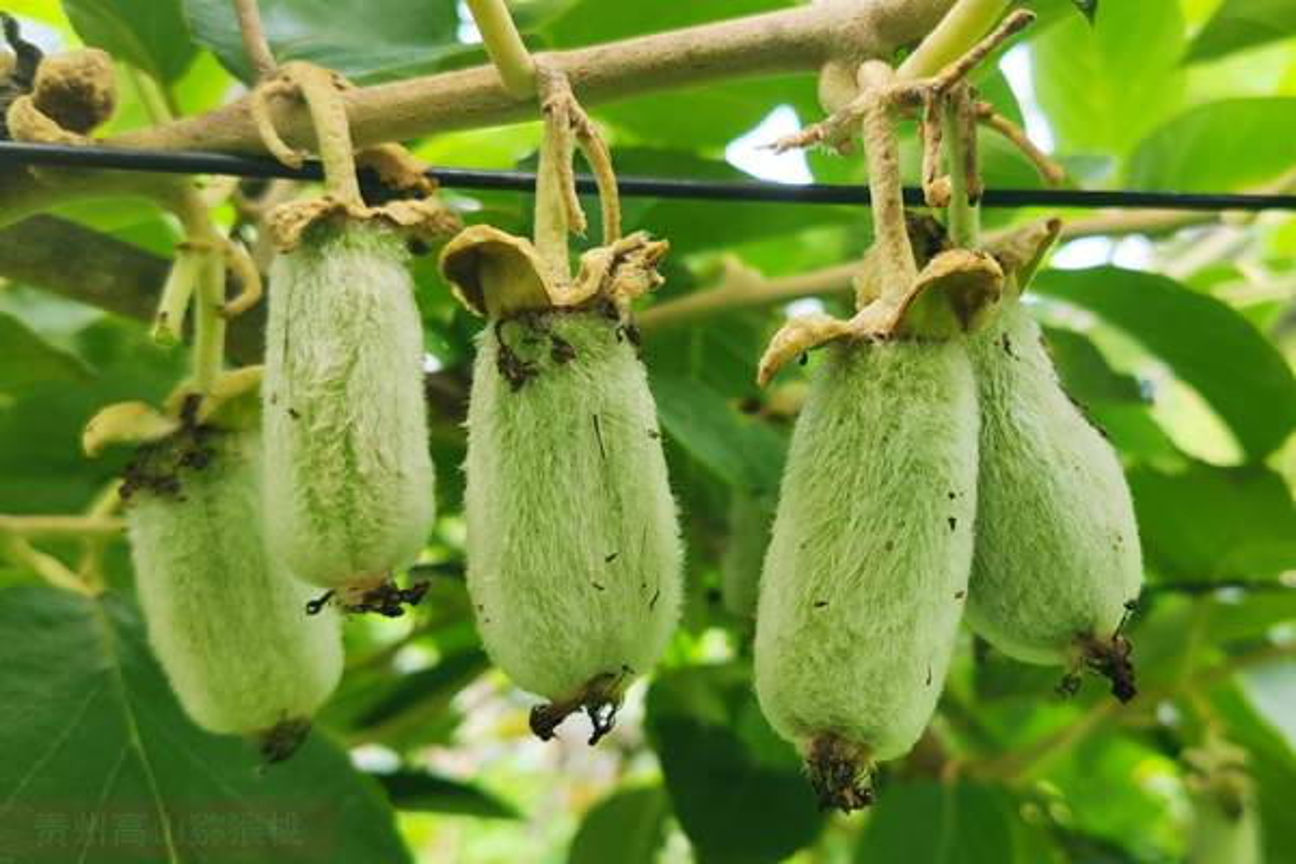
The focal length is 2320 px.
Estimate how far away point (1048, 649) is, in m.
0.26
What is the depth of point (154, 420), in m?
0.30
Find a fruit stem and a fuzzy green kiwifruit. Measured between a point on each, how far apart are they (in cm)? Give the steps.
Fruit stem: pixel (962, 171), depth ≈ 26.9 cm
Fuzzy green kiwifruit: pixel (869, 556), depth ≈ 24.5 cm
Offset across the image ≈ 4.5 cm
Depth offset = 26.9 - 24.5 = 2.4 cm
Total distance = sqrt(offset across the image^2 + depth offset^2) = sqrt(4.5^2 + 2.4^2) = 5.1 cm
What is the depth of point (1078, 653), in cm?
25.9
